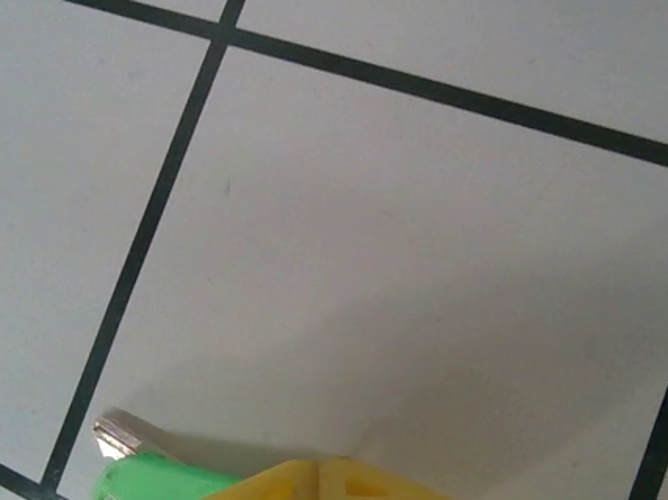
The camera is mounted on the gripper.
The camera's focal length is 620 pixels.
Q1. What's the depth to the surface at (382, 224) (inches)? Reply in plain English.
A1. The picture puts the surface at (382, 224) at a depth of 4.5 inches.

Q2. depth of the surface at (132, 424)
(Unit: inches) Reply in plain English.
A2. The z-distance from the camera to the surface at (132, 424) is 4.6 inches.

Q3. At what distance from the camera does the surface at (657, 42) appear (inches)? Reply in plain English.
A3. Seen from the camera, the surface at (657, 42) lies at a depth of 4.4 inches.

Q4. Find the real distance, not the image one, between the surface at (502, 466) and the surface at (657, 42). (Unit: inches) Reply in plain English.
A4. The surface at (657, 42) lies at a distance from the surface at (502, 466) of about 3.1 inches.

